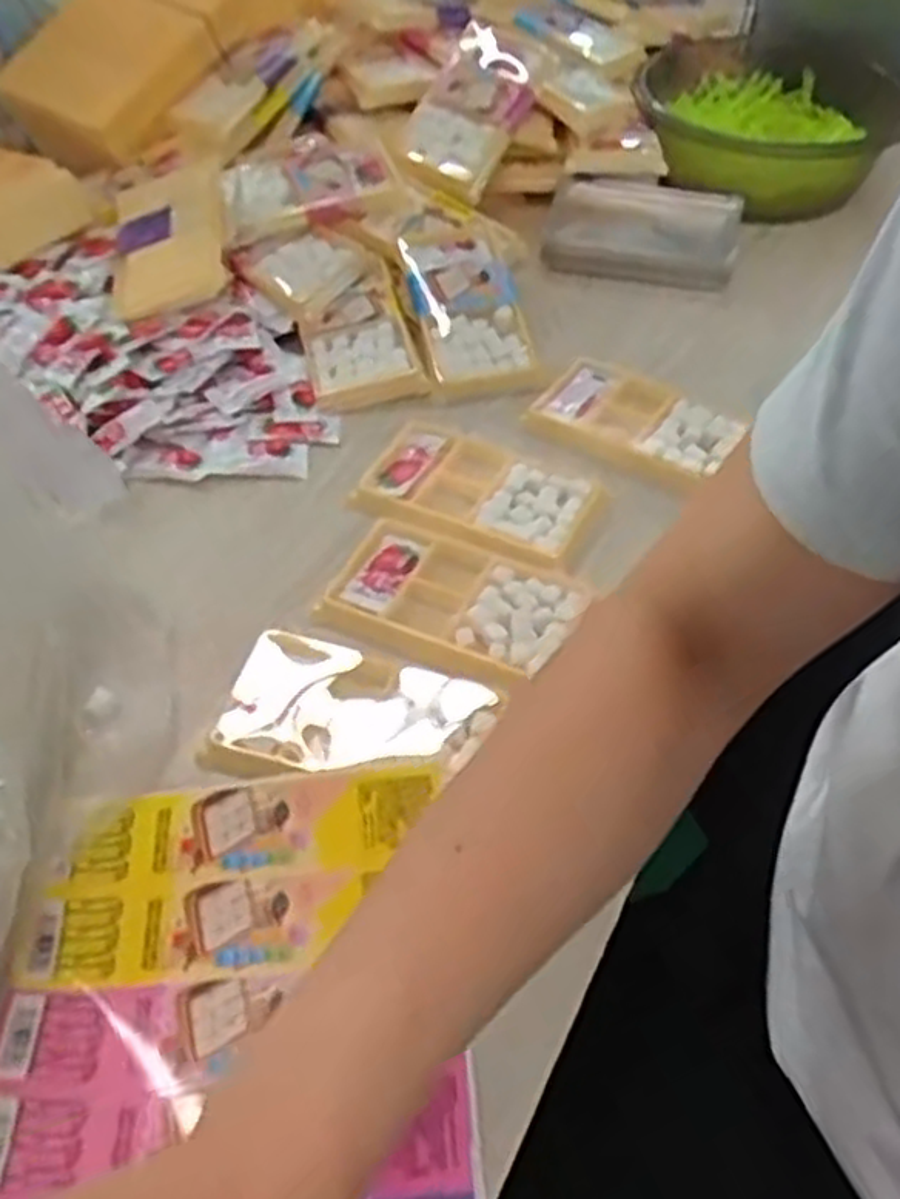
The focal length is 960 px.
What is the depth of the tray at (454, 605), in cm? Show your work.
Edges: (342, 569), (562, 642)
True span ≈ 11.9 cm
Span in the image = √((562 − 342)² + (642 − 569)²) = 232 px
Depth = focal length × true span ÷ span in the image = 960 × 11.9 ÷ 232 = 49.2 cm
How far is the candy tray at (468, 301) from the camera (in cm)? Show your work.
Edges: (444, 231), (491, 393)
True span ≈ 11.3 cm
Span in the image = √((491 − 444)² + (393 − 231)²) = 169 px
Depth = focal length × true span ÷ span in the image = 960 × 11.3 ÷ 169 = 64.2 cm
